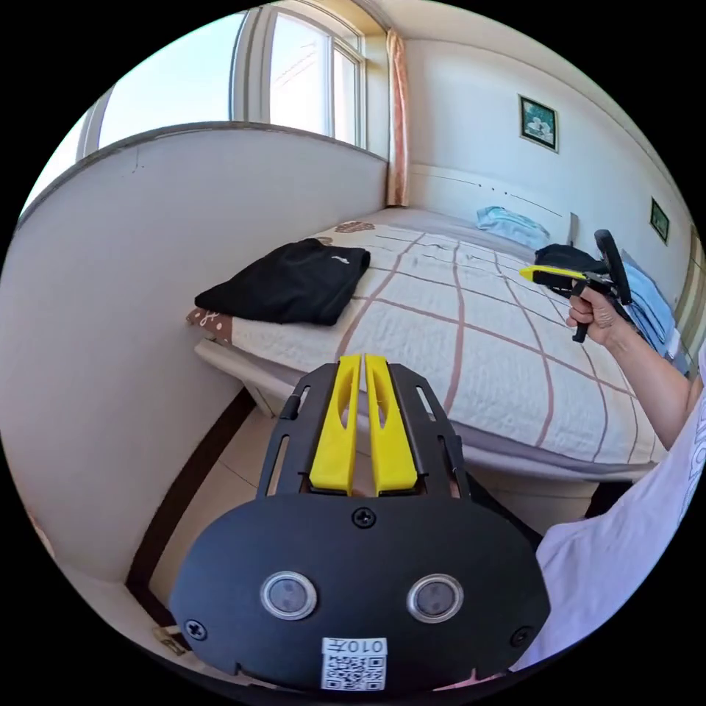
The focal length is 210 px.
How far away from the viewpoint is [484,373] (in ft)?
1.182

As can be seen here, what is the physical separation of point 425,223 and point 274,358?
1.698m

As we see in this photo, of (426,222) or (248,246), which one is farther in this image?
(426,222)

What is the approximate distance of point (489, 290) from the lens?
60.5cm

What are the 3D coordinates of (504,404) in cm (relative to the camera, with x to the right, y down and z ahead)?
(28.7, 8.6, 32.9)

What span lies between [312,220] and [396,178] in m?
1.646

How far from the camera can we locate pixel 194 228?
1.611 ft

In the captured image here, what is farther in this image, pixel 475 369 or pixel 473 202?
pixel 473 202

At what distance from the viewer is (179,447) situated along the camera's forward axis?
2.247 ft

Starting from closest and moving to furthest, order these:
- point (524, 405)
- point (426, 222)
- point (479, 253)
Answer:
1. point (524, 405)
2. point (479, 253)
3. point (426, 222)

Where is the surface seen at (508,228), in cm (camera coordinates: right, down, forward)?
(164.1, -140.1, 155.4)

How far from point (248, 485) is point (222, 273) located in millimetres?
990

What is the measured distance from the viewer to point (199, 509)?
71.2 centimetres

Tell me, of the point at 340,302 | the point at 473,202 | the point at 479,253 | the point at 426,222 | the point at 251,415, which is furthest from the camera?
the point at 473,202

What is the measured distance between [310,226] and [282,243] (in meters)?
0.274

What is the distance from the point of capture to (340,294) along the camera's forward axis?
470 mm

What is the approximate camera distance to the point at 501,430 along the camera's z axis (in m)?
0.325

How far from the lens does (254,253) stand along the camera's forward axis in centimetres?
78.2

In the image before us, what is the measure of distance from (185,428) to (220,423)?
0.732 ft

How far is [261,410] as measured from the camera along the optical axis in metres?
1.156

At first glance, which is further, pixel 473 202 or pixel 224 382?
pixel 473 202

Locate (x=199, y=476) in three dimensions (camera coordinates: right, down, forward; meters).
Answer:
(-0.827, 0.623, 0.805)

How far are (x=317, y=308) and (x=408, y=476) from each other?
42.4cm
